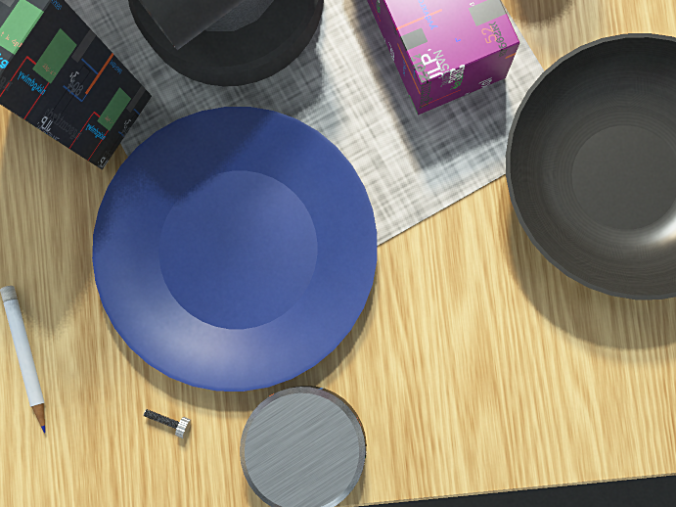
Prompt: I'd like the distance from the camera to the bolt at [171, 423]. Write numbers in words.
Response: Twenty-four inches.

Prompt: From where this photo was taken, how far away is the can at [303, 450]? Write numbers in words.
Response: Twenty-two inches.

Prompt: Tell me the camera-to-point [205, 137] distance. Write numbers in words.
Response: Twenty-four inches.

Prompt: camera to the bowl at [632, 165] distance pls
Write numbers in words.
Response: Twenty-four inches.

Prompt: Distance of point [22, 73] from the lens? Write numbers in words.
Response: Nineteen inches.

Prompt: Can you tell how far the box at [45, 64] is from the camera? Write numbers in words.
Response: Nineteen inches.

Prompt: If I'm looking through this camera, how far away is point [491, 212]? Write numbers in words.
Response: Twenty-four inches.

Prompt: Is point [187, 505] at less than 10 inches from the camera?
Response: No.

